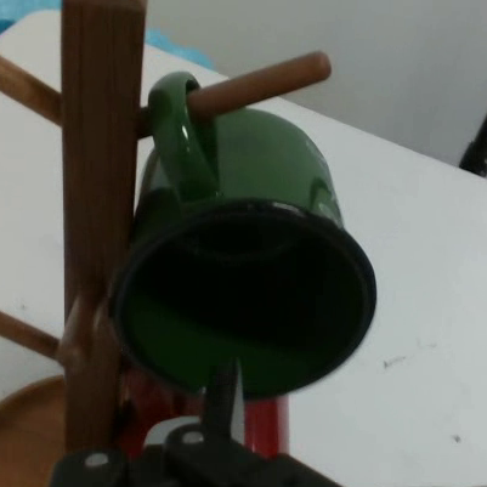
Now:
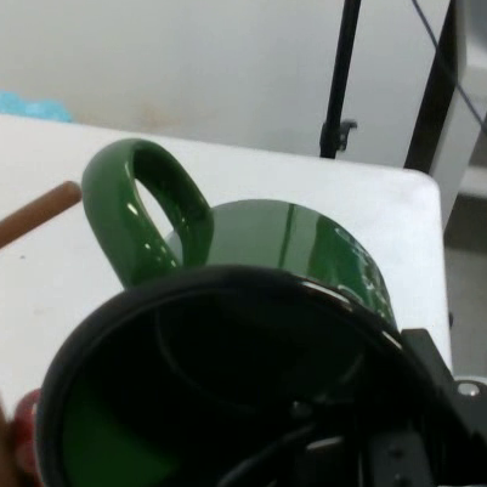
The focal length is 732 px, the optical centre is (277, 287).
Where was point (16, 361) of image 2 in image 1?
hidden
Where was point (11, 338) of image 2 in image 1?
hidden
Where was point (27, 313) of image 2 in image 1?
hidden
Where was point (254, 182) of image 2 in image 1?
[396, 179]
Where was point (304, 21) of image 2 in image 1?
[468, 38]
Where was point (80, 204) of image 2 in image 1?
hidden
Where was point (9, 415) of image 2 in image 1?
hidden
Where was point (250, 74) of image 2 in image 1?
[394, 81]
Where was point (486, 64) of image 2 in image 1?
out of view
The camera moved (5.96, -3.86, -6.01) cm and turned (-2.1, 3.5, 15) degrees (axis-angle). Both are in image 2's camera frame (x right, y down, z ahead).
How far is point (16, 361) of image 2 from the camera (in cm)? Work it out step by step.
In image 1: hidden, so can't triangulate
Depth: about 57.3 cm
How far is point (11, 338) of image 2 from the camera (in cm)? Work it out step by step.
In image 1: hidden, so can't triangulate
Depth: about 58.6 cm
